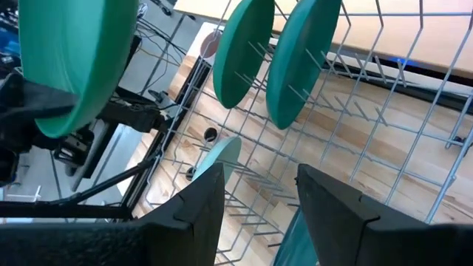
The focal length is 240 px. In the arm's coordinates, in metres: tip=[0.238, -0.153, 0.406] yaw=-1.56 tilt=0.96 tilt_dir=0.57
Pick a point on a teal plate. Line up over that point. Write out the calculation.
Teal plate: at (248, 13)
Going straight down, the gripper lands at: (386, 220)
Gap right in the picture: about -0.114 m
Gap up in the picture: about 0.346 m
Picture right, in the arm's axes = (cos(yaw), sin(yaw)) = (cos(-1.56), sin(-1.56)) = (0.011, -1.000)
Picture up, in the arm's axes = (-sin(yaw), cos(yaw)) = (1.000, 0.011)
Move = gap right * picture right + gap up * picture up = -0.114 * (0.011, -1.000) + 0.346 * (1.000, 0.011) = (0.345, 0.118) m
New position = tip + move = (0.238, -0.153) + (0.345, 0.118) = (0.583, -0.035) m
Length of the move = sqrt(0.345^2 + 0.118^2) = 0.365 m
Lined up to begin with (within 0.02 m)? 0.365 >= 0.02, so no
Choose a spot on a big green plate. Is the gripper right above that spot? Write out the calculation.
Big green plate: at (299, 77)
Going straight down, the gripper lands at: (386, 220)
Gap right in the picture: about -0.079 m
Gap up in the picture: about 0.261 m
Picture right, in the arm's axes = (cos(yaw), sin(yaw)) = (cos(-1.56), sin(-1.56)) = (0.011, -1.000)
Picture up, in the arm's axes = (-sin(yaw), cos(yaw)) = (1.000, 0.011)
Move = gap right * picture right + gap up * picture up = -0.079 * (0.011, -1.000) + 0.261 * (1.000, 0.011) = (0.260, 0.082) m
New position = tip + move = (0.238, -0.153) + (0.260, 0.082) = (0.498, -0.071) m
Length of the move = sqrt(0.260^2 + 0.082^2) = 0.273 m
Lined up (within 0.02 m)? 0.273 >= 0.02, so no
